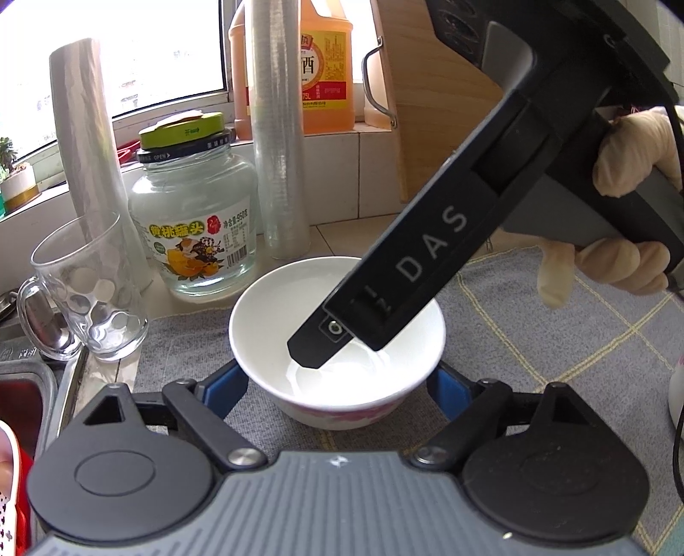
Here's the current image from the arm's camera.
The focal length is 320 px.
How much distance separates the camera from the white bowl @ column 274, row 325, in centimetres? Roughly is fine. 18 cm
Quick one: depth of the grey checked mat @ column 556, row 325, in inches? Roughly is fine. 9 in
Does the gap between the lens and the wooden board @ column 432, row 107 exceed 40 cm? No
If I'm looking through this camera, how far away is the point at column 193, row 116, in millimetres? 193 mm
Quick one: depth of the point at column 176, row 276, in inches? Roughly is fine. 9 in
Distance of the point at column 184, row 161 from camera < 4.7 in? No
